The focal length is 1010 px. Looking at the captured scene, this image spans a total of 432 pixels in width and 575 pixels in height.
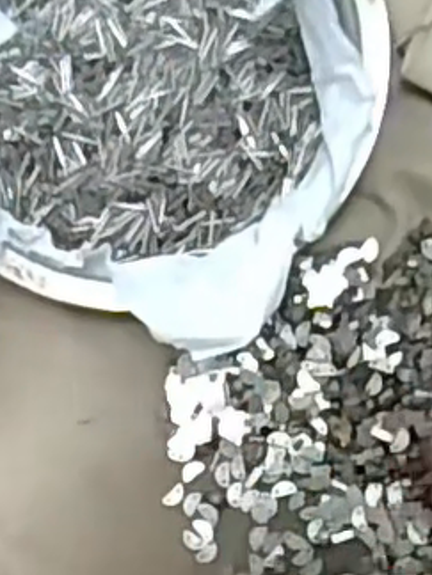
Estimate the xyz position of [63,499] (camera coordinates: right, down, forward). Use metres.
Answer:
(-0.040, 0.055, 0.259)

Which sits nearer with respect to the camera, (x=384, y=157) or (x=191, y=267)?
(x=191, y=267)

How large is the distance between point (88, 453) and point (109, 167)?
0.076 meters

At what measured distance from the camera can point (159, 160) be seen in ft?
0.891

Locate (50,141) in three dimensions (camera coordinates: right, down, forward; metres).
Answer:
(-0.044, -0.039, 0.272)

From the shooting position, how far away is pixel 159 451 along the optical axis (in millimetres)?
259

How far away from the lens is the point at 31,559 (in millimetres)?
257

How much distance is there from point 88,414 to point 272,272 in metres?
0.065

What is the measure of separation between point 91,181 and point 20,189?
0.063 ft

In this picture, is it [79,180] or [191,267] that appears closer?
[191,267]

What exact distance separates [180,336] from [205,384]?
33 millimetres

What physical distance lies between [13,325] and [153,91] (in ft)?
0.239

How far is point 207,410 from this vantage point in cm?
25.9

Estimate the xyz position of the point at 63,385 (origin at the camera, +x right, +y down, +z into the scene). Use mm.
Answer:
(-40, 26, 262)

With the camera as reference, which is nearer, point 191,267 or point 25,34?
point 191,267

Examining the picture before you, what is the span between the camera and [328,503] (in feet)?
0.843

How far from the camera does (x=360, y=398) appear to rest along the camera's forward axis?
0.258 m

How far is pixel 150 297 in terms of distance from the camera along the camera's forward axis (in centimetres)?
23.0

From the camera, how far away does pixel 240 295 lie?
23.2 centimetres

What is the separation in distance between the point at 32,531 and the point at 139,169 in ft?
0.326

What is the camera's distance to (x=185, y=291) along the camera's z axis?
231mm
